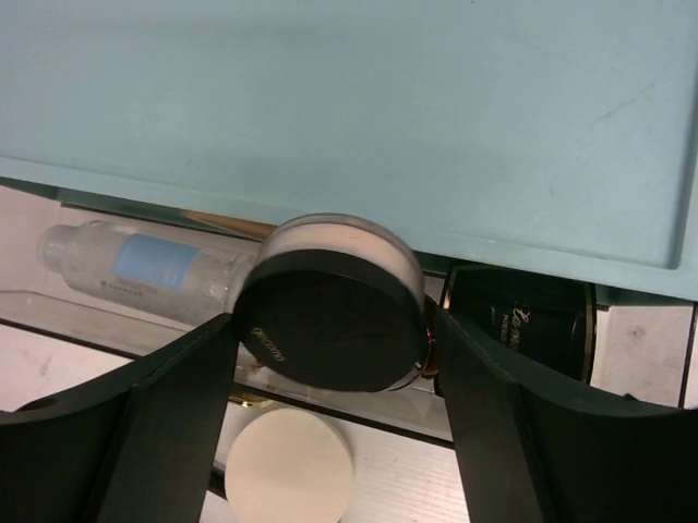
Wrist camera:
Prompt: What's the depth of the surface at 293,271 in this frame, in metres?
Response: Approx. 0.122 metres

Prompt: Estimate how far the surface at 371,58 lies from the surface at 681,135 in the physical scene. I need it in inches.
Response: Approx. 4.1 inches

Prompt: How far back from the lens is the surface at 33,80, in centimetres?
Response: Approx. 18.5 centimetres

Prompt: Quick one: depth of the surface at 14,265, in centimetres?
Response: Approx. 37.2 centimetres

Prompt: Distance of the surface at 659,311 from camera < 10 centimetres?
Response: No

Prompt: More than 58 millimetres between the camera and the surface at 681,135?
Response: Yes

